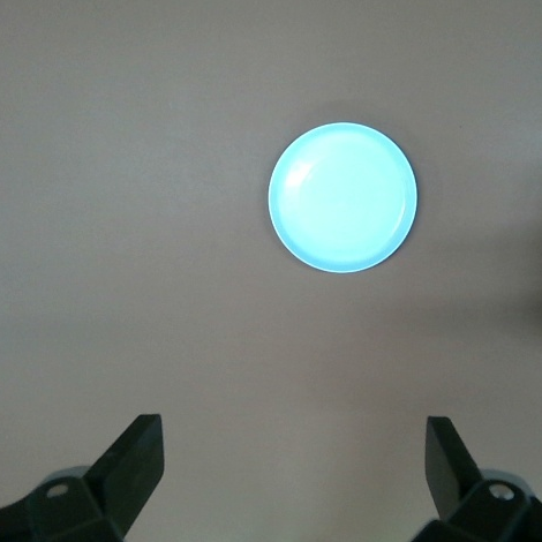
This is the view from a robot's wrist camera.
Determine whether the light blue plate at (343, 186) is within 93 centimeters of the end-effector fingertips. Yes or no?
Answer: Yes
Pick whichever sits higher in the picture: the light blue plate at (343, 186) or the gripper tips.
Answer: The light blue plate at (343, 186)
